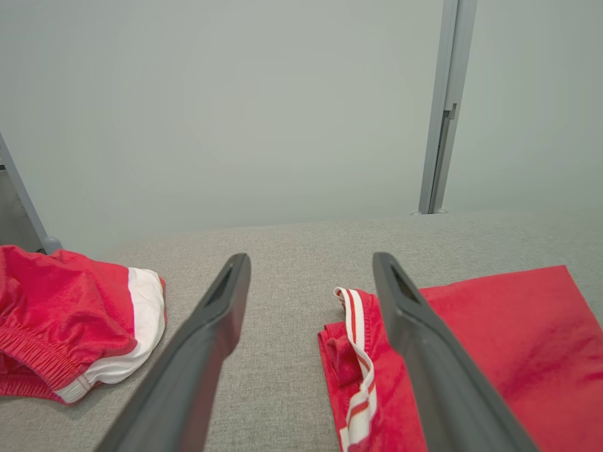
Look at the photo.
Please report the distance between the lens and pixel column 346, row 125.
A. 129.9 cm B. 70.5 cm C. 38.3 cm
B
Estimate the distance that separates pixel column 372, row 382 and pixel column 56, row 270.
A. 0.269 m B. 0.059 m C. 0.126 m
A
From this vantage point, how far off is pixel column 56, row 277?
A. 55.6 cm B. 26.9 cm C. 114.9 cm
B
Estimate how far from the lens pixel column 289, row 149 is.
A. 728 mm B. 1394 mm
A
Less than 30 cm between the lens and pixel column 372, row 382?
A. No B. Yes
B
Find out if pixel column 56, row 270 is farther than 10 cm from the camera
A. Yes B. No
A
